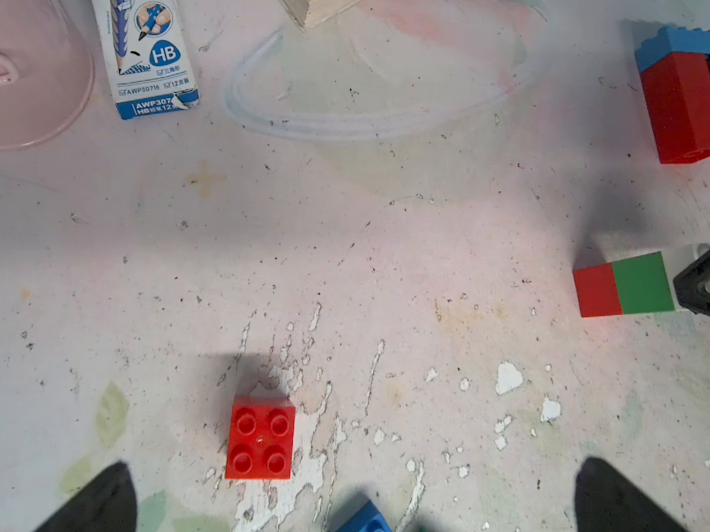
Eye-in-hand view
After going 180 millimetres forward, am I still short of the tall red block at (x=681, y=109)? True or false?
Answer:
True
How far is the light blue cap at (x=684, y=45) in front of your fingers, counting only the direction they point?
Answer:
About 31.3 centimetres
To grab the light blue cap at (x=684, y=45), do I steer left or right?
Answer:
Right
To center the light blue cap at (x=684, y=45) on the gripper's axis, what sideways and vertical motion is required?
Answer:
Right 26.3 centimetres / up 3.7 centimetres
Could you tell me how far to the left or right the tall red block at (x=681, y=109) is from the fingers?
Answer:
Right 25.2 centimetres
